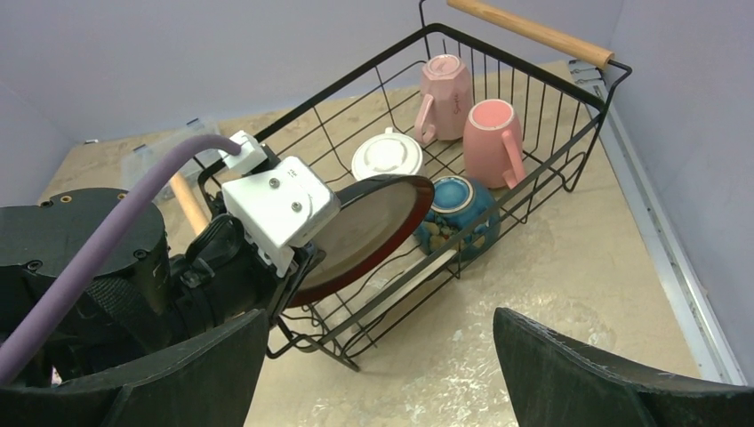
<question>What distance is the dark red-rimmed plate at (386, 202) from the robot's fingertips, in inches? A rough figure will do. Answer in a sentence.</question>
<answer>The fingertips are 8 in from the dark red-rimmed plate.</answer>
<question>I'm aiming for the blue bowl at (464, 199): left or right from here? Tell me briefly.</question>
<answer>Right, I think.</answer>
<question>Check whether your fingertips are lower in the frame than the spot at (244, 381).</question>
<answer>No.</answer>
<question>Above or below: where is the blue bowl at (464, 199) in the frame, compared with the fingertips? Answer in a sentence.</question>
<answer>In the frame, the blue bowl at (464, 199) is above the fingertips.</answer>
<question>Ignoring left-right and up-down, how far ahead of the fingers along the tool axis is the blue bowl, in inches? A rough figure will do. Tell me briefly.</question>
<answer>11 in in the pointing direction.</answer>
